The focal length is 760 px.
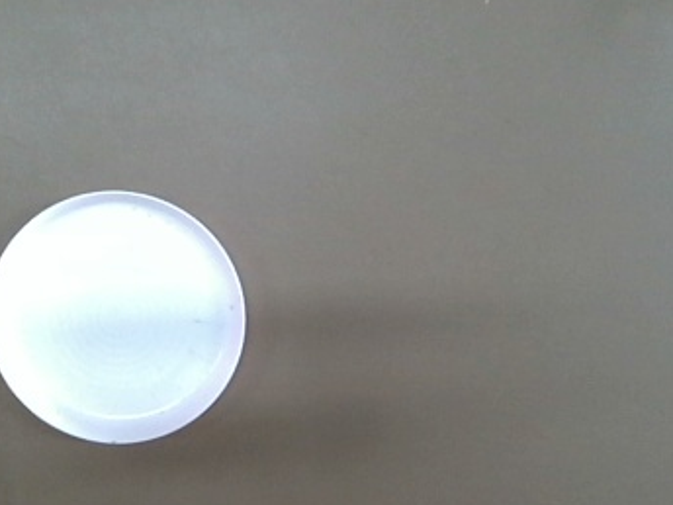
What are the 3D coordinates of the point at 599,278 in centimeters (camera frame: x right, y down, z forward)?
(19.8, 2.2, 60.9)

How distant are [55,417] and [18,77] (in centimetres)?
24.5

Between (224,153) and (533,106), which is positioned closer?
(224,153)

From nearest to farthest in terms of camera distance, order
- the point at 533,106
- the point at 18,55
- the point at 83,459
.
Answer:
the point at 18,55
the point at 83,459
the point at 533,106

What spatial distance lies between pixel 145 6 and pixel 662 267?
0.430 m

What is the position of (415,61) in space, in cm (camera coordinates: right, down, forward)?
(5.4, -13.4, 56.7)

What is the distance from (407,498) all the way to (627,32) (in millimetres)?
382

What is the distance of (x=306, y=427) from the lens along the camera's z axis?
0.578m

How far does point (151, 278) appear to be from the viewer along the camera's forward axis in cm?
54.3

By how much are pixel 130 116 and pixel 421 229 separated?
22.7cm

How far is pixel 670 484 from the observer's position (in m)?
0.638

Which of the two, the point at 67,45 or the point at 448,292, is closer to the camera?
the point at 67,45

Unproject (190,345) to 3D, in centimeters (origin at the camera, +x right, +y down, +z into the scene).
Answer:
(-10.8, 6.9, 55.1)

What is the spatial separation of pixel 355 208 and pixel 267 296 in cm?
9.1

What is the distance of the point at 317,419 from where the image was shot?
1.900 feet

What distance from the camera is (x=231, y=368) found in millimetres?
548

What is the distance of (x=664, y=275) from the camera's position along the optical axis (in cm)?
61.8

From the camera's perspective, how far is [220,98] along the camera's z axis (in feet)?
1.782

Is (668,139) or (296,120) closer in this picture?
(296,120)

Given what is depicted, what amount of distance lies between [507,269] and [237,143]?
0.223m

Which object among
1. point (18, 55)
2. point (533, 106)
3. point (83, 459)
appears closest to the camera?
point (18, 55)

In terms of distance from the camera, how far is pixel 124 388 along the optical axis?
54.5cm

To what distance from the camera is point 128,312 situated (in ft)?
1.777
